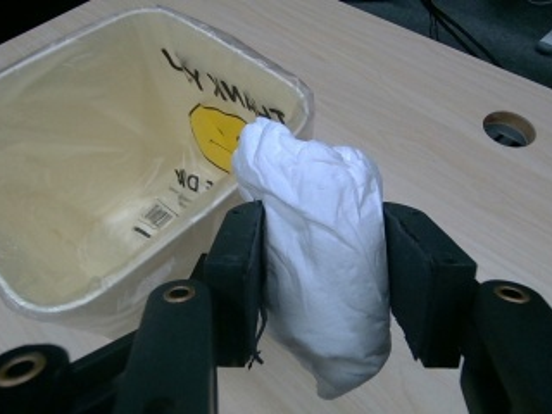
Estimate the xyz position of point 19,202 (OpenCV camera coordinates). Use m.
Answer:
(-0.166, -0.003, 0.248)

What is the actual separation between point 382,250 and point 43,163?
243mm

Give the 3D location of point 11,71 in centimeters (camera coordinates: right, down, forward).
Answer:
(-14.7, -7.5, 21.2)

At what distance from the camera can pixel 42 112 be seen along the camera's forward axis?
0.234m

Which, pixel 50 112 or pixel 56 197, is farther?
pixel 56 197

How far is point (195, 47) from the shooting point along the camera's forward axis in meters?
0.235

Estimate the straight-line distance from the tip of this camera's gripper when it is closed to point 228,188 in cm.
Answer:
5.6

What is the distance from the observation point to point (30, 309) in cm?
13.5

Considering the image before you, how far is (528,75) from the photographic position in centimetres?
131.8

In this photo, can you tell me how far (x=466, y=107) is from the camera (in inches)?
14.86

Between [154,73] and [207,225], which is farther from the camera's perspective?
[154,73]

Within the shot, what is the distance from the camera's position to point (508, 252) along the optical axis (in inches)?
11.45

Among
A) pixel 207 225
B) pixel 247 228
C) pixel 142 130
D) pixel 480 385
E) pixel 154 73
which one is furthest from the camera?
pixel 142 130

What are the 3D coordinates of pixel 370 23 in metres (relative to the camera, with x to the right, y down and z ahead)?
(0.118, -0.230, 0.463)

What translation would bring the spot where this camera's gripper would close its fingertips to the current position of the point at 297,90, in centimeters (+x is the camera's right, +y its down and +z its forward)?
(-0.2, -6.5, 7.5)

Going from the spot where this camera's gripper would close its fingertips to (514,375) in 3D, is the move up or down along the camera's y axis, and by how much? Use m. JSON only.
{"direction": "down", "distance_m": 0.017}

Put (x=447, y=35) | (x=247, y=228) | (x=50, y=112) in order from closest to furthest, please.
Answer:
(x=247, y=228) → (x=50, y=112) → (x=447, y=35)

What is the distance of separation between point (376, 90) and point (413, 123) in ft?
0.189

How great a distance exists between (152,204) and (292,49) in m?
0.254

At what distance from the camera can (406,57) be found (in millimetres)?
424

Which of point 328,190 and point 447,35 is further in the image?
point 447,35

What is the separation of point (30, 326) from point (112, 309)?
0.186 m

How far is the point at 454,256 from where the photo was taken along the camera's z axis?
2.87 inches

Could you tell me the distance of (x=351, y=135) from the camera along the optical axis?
36.6 centimetres

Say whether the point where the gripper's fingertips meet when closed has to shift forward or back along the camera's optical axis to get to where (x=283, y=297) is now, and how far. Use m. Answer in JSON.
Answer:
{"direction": "back", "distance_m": 0.019}

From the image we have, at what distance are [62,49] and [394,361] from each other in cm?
28.8

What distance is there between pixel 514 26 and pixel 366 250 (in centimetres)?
182.6
